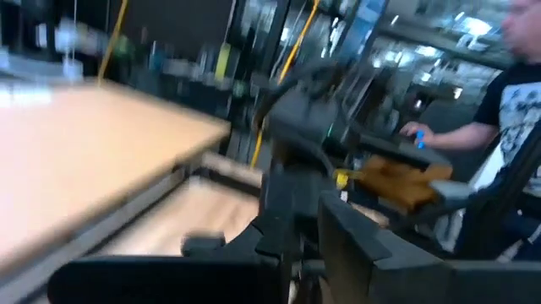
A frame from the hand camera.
Assess if the spot at pixel x=57, y=191 is at a larger distance from the camera than the spot at pixel x=204, y=17. Write 1 for yes and 0 for no. -> 0
How far does the spot at pixel x=40, y=23 lie from the point of view of this shot? Answer in a sentence. -> The spot at pixel x=40, y=23 is at a depth of 166.3 cm.
Please determine how far apart the spot at pixel x=204, y=17 and the spot at pixel x=8, y=143 are. Reply in plain English. -> Straight-line distance, the spot at pixel x=204, y=17 to the spot at pixel x=8, y=143: 194.8 cm.
Say how far the spot at pixel x=111, y=194 is from the spot at pixel x=40, y=23. Answer in a sentence. -> Going straight from the spot at pixel x=111, y=194 to the spot at pixel x=40, y=23 covers 176.6 cm.
the depth at the spot at pixel x=4, y=230? Answer in a sentence. -> The distance between the camera and the spot at pixel x=4, y=230 comes out to 42.6 cm.
